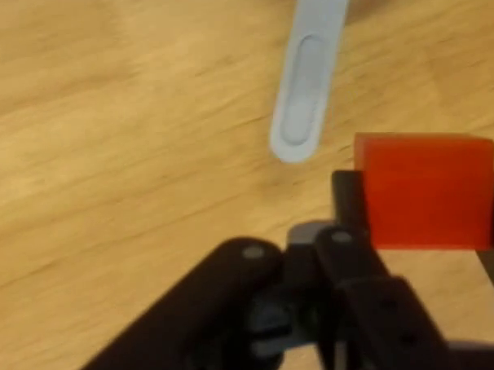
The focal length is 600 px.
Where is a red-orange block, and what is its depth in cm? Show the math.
Pixel: (430, 193)
Endpoints: (425, 248), (426, 133)
Size in pixels = sqrt((426 - 425)**2 + (248 - 133)**2) = 115 px
Real size ~ 3.1 cm
Distance from the camera = focal length * real size / size in pixels = 600 * 3.1 / 115 = 16.2 cm
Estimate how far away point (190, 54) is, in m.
0.267
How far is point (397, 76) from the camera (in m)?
0.292
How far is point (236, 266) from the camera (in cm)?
11.4
